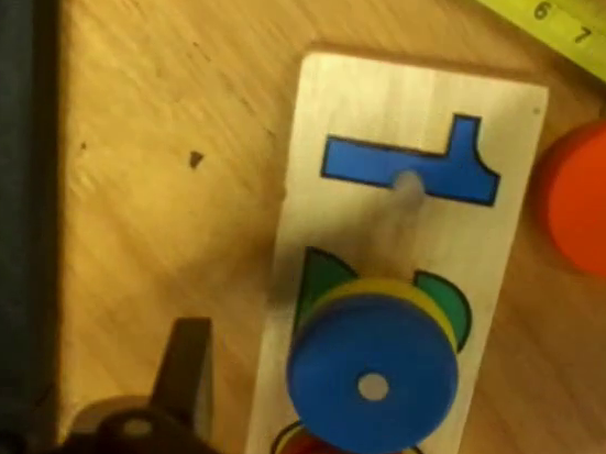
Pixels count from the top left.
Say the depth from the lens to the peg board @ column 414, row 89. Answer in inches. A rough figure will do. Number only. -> 7
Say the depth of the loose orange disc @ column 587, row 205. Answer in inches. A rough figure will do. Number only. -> 7
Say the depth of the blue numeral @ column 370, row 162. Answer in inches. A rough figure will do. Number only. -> 7
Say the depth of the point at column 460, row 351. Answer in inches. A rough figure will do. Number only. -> 8
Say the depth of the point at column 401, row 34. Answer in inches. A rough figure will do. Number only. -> 7
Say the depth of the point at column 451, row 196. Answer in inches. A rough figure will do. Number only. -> 7
